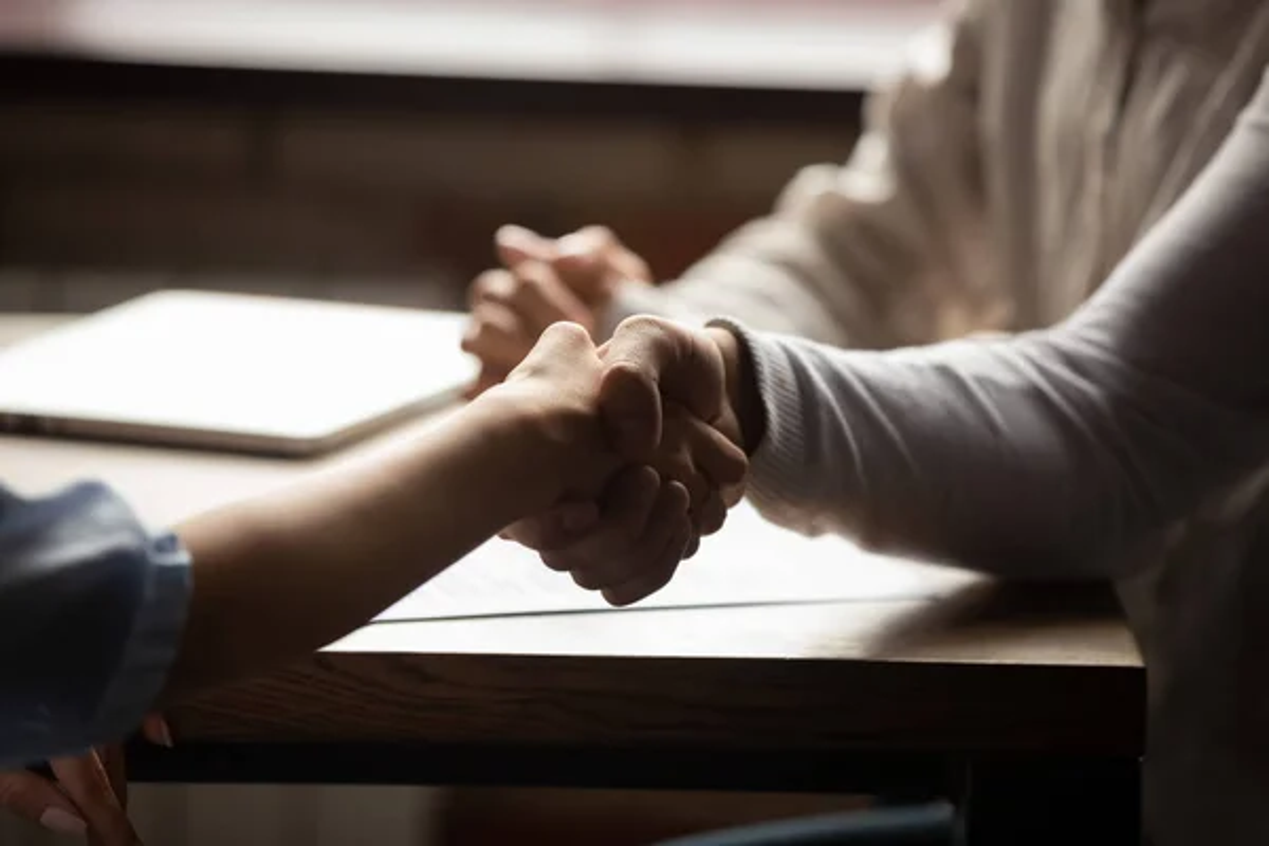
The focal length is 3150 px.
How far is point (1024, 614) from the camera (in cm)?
145.6
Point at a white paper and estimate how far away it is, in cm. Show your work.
Position in the image: (696, 580)
Edge pixels: (379, 618), (967, 576)
Apparent span = √((967 − 379)² + (618 − 576)²) = 589 px
True span ≈ 28.0 cm
Depth = focal length × true span / apparent span = 3150 × 28.0 / 589 = 149.7 cm
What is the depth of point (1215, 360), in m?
1.49
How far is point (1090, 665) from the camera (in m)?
1.38
